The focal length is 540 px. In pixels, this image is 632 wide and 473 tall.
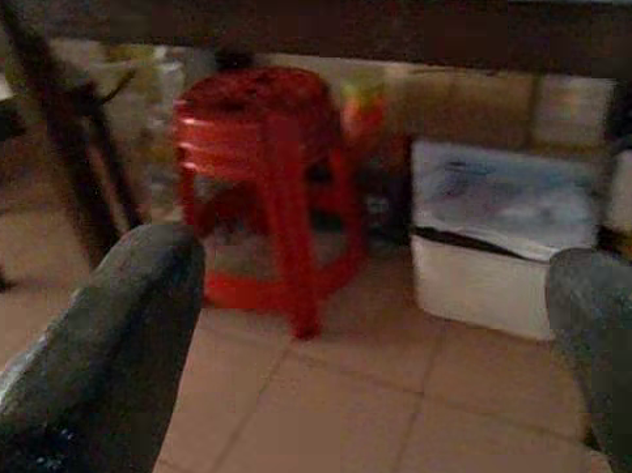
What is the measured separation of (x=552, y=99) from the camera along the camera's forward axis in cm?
101.8

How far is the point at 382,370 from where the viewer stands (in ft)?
3.369

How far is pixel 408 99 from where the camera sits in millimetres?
1112

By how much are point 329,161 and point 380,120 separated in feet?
0.503

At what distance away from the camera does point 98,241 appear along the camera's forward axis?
1.131m

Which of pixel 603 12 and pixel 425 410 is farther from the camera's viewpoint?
pixel 425 410

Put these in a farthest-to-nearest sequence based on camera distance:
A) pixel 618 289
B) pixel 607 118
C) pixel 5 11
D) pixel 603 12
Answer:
pixel 607 118 > pixel 5 11 > pixel 603 12 > pixel 618 289

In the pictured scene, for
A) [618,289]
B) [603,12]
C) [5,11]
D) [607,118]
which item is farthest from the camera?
[607,118]

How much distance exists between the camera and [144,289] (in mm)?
77

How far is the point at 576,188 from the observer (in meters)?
0.960

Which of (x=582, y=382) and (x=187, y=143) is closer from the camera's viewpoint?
(x=582, y=382)

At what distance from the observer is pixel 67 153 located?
3.326ft

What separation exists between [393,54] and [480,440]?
652mm

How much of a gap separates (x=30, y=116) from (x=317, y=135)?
507mm

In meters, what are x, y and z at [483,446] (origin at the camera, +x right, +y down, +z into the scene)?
(0.279, 0.349, 0.886)

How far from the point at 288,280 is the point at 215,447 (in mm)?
316

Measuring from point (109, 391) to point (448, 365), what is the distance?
1.019m

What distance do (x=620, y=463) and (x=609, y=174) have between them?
3.407ft

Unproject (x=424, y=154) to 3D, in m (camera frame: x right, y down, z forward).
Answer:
(0.233, -0.176, 1.135)

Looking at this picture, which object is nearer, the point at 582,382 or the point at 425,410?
the point at 582,382

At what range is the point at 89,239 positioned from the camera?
113.7 centimetres

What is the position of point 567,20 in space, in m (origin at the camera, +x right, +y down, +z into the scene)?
(0.240, -0.207, 0.493)

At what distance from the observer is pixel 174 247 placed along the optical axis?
90 millimetres
